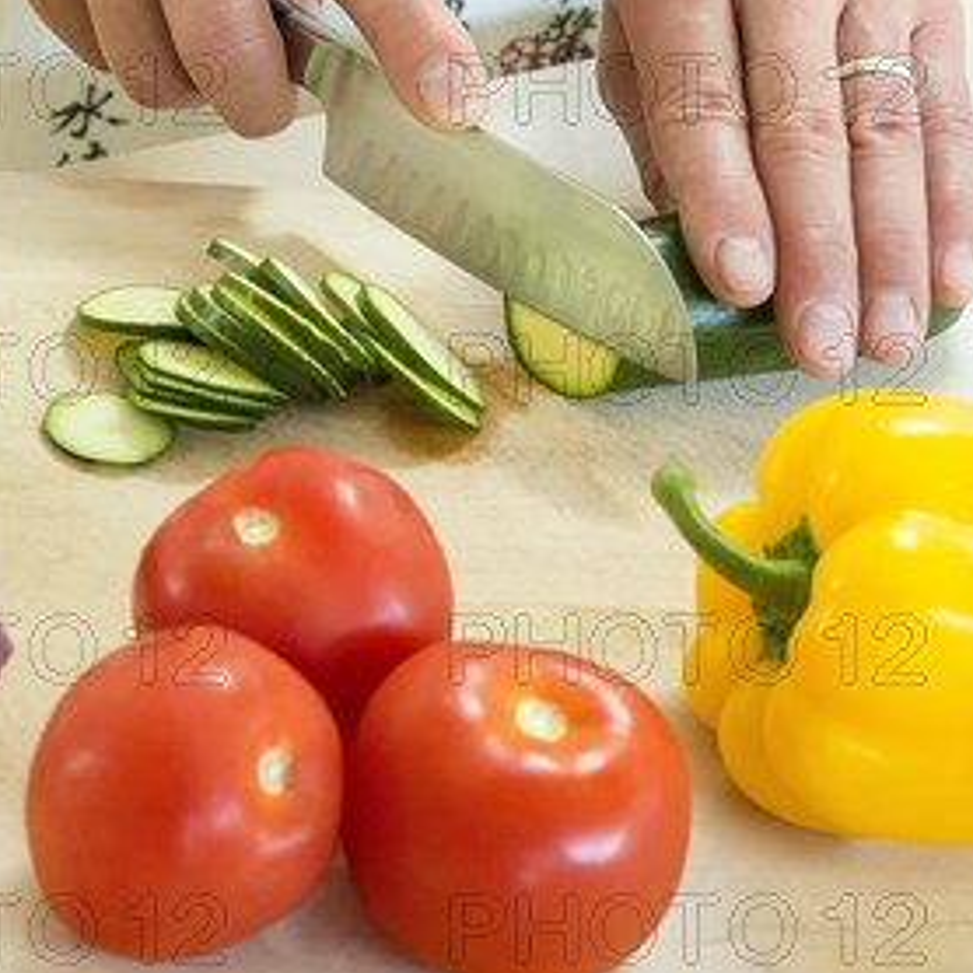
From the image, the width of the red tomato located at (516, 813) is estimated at 7.3 centimetres.
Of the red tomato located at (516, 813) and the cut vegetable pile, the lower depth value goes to the red tomato.
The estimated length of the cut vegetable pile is 9.4 centimetres.
